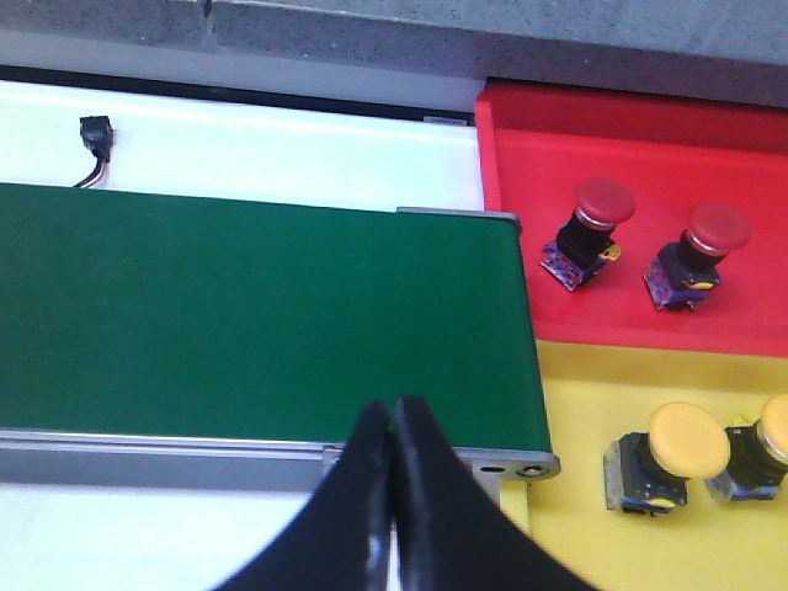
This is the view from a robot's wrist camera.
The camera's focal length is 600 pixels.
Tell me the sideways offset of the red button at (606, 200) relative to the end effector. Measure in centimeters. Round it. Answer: right by 13 cm
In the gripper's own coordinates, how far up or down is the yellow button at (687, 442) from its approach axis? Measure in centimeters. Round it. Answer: down by 10 cm
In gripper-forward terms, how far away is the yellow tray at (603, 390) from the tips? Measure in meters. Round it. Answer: 0.24 m
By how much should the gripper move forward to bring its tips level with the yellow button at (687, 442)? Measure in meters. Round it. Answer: 0.15 m
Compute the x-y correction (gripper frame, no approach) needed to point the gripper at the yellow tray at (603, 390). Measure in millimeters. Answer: right by 130 mm, then down by 130 mm
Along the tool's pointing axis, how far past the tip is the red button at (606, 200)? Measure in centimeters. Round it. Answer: 28 cm
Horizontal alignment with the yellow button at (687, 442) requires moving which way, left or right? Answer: right
